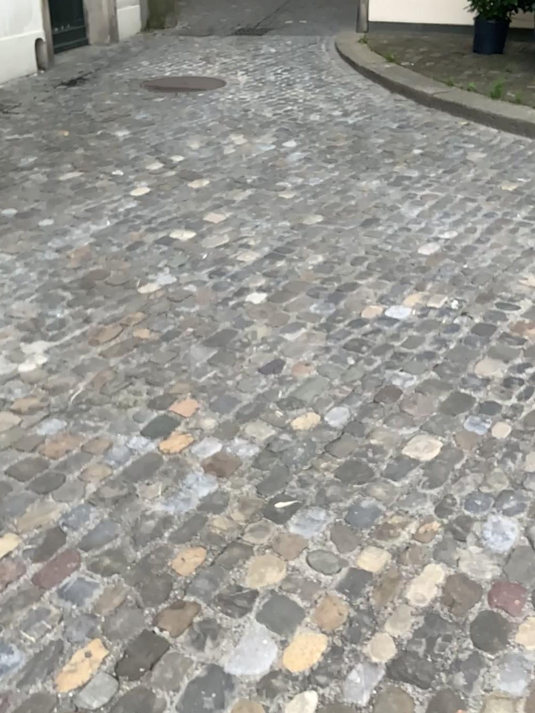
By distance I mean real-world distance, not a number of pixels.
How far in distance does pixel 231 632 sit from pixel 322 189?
3.08 meters

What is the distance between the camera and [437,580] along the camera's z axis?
1.96m

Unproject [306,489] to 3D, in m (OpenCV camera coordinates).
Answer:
(0.10, 0.36, 2.26)

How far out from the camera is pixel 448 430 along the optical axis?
2.51 meters

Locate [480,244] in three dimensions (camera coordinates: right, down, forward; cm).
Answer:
(96, -51, 381)

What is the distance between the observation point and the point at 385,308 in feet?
10.6

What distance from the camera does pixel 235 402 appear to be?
2.64 m

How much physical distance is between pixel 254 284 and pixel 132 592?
174cm

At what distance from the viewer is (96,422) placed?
254 cm

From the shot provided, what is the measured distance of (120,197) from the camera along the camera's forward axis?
14.5 feet

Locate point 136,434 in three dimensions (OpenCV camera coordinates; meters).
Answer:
(-0.38, 0.23, 2.48)

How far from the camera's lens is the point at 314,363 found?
2.86 m

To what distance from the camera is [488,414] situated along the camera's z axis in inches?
102

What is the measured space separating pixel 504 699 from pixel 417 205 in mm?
2992

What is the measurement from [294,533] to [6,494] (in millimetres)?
774

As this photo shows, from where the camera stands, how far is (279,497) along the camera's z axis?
2.23m

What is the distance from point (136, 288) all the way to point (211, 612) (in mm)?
1792
